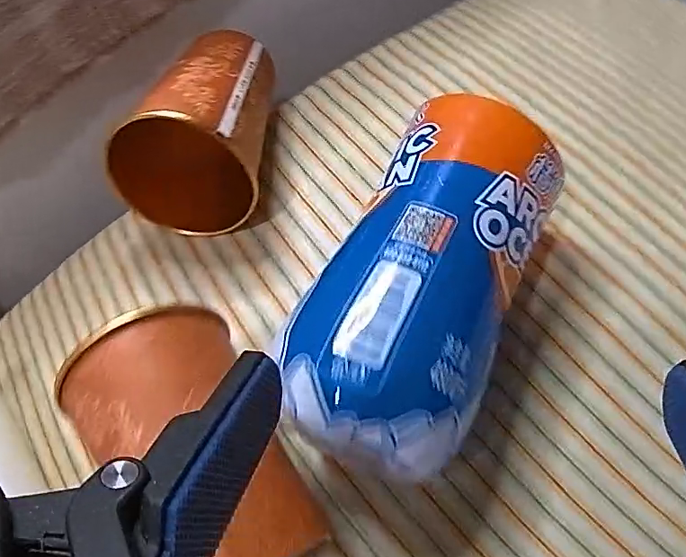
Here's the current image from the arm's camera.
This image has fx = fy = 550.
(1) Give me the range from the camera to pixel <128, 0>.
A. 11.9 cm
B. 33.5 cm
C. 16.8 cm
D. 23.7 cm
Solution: D
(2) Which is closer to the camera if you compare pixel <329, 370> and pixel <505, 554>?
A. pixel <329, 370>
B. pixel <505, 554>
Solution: A
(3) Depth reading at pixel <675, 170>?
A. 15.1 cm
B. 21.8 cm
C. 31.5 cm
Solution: B
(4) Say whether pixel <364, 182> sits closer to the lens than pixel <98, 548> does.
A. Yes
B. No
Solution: B
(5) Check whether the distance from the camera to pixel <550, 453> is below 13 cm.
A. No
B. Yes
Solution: A
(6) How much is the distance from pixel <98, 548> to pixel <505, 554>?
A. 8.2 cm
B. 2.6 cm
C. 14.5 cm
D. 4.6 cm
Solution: C
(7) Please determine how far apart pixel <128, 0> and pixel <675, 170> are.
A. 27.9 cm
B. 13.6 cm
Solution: A
